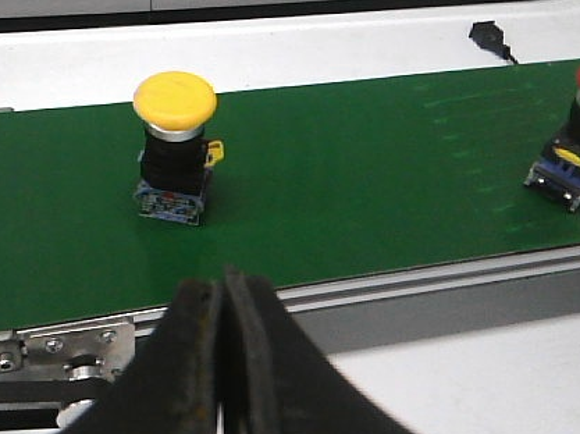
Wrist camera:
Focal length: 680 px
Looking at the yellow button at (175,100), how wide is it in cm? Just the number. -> 4
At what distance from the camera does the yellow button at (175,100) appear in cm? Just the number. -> 31
